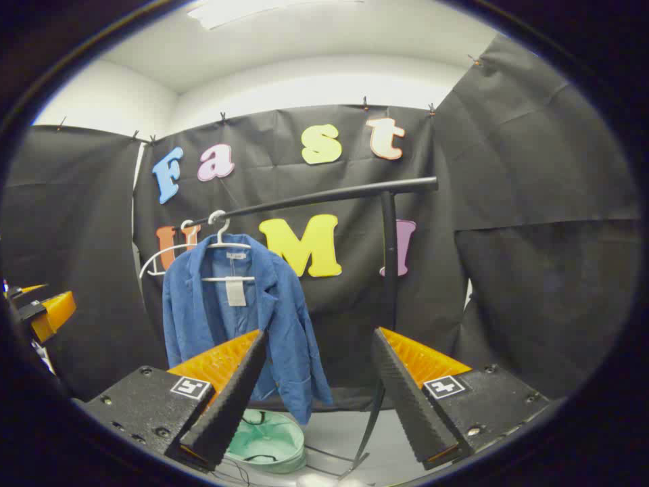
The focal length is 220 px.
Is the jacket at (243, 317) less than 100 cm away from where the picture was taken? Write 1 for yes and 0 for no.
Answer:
1
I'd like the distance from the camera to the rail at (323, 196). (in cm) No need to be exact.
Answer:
Approx. 33 cm
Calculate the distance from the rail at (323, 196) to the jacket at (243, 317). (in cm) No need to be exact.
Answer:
Approx. 46 cm
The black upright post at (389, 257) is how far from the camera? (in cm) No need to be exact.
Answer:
Approx. 27 cm
